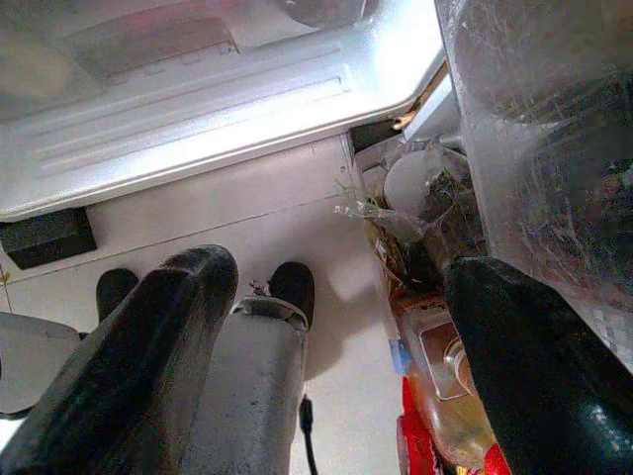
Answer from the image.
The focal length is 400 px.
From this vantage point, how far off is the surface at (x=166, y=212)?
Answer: 648 mm
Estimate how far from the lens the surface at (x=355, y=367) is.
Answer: 651 mm
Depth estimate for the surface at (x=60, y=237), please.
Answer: 579 mm
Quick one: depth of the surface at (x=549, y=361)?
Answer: 64 mm
